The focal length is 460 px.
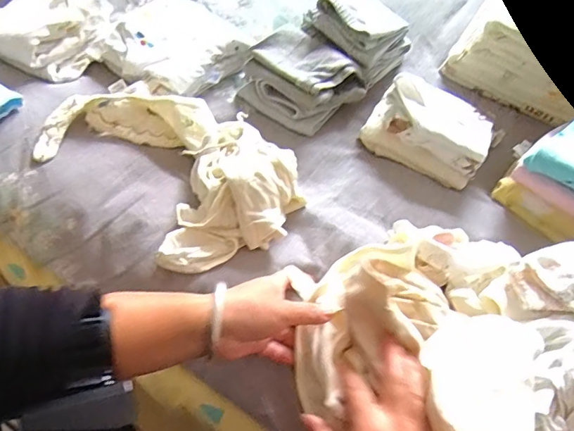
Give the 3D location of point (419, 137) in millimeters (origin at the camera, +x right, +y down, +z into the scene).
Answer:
(165, -97, 573)

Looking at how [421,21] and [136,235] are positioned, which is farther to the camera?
[421,21]

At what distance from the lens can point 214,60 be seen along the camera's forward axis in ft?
1.997

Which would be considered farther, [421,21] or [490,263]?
[421,21]

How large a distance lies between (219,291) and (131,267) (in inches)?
5.65

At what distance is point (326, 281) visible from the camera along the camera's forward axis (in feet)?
1.452

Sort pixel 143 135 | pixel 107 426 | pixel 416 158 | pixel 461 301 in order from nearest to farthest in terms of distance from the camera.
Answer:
pixel 107 426 → pixel 461 301 → pixel 143 135 → pixel 416 158

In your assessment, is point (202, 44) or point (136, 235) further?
point (202, 44)

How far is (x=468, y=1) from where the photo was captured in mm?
850

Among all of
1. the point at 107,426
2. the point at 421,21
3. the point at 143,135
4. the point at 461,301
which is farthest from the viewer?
the point at 421,21

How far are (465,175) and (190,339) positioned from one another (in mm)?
406

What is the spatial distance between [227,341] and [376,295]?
0.439ft

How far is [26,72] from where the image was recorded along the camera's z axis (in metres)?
0.568

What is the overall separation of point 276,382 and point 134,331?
0.164 metres

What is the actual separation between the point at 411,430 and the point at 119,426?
0.216 m

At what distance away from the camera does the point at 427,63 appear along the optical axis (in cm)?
74.0

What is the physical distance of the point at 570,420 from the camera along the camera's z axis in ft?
1.296

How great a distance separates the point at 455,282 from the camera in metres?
0.470

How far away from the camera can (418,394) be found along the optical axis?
1.235 feet

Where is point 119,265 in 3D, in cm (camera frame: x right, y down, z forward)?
(-17.1, 5.1, 46.8)

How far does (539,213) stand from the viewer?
1.838 ft

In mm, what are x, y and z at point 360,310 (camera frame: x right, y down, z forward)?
(65, 84, 409)

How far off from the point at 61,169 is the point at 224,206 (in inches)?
7.33
